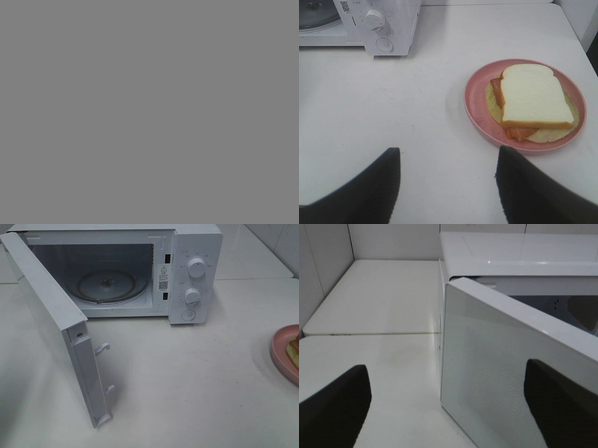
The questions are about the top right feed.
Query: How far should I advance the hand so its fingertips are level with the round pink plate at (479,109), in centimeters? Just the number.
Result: 29
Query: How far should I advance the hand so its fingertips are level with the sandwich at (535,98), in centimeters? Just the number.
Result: 26
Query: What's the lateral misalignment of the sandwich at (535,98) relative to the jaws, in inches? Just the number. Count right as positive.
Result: +6
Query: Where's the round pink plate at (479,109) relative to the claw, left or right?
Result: right
